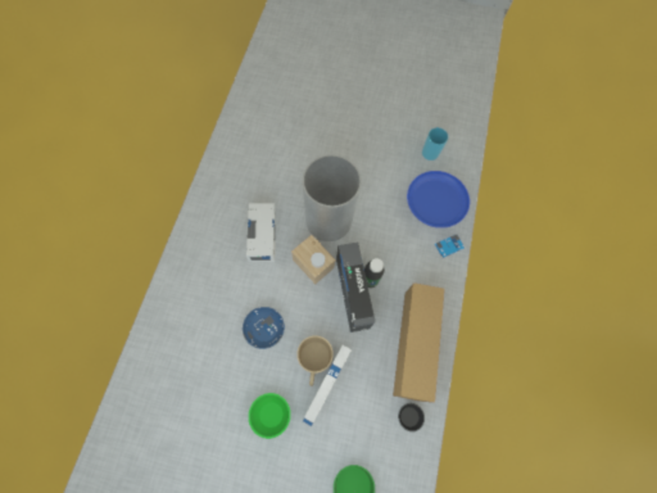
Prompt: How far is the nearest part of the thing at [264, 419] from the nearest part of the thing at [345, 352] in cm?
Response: Roughly 2.8cm

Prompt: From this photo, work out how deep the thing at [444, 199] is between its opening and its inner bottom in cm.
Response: Roughly 1.9cm

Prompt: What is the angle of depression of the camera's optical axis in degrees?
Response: Roughly 70°

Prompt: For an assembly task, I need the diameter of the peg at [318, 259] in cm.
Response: Roughly 3.4cm

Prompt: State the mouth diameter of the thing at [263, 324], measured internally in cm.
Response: Roughly 9.9cm

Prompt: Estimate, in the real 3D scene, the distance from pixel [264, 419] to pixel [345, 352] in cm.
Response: Roughly 25.0cm

